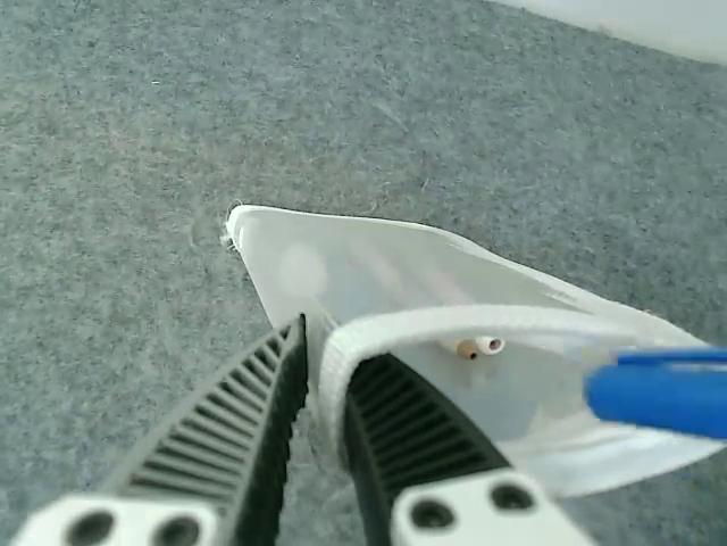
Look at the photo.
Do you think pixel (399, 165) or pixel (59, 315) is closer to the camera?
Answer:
Pixel (59, 315).
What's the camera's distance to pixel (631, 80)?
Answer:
I'd estimate 44.4 cm.
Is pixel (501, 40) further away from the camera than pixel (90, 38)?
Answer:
Yep
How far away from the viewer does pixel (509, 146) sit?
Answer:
Approximately 40.3 cm.
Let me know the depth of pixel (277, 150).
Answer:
36.9 cm, roughly.
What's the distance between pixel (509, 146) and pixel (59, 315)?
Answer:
About 33.3 cm, straight-line.
